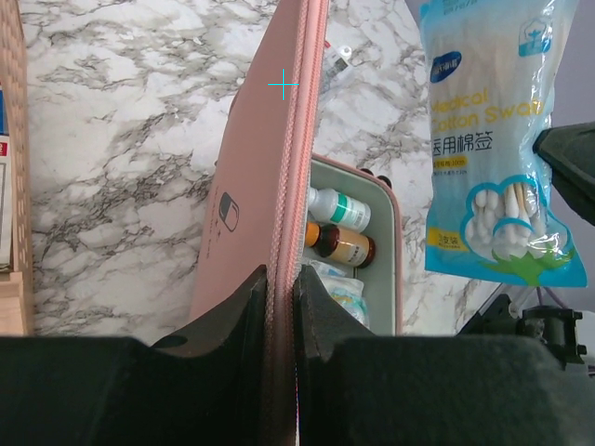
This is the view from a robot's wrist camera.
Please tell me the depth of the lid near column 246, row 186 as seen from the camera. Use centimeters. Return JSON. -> {"estimate_cm": 17.3}
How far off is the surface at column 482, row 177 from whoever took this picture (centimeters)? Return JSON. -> {"estimate_cm": 19.8}
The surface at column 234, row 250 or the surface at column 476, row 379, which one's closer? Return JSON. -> {"estimate": "surface at column 476, row 379"}
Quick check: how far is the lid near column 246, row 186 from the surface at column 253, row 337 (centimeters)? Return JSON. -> {"estimate_cm": 9.5}
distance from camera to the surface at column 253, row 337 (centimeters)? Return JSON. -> {"estimate_cm": 9.2}
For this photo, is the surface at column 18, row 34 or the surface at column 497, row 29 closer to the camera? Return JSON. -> {"estimate": "surface at column 497, row 29"}
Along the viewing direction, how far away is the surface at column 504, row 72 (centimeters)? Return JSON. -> {"estimate_cm": 18.5}
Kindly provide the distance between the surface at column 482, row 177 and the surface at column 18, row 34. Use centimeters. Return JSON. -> {"estimate_cm": 40.8}
